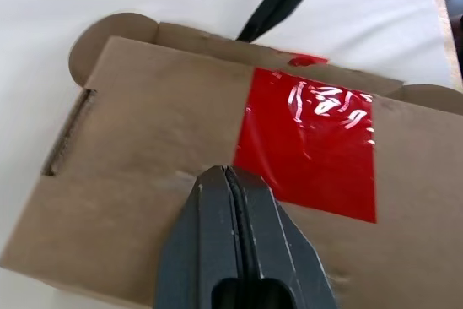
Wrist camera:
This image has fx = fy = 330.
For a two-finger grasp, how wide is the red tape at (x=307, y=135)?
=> ~44 millimetres
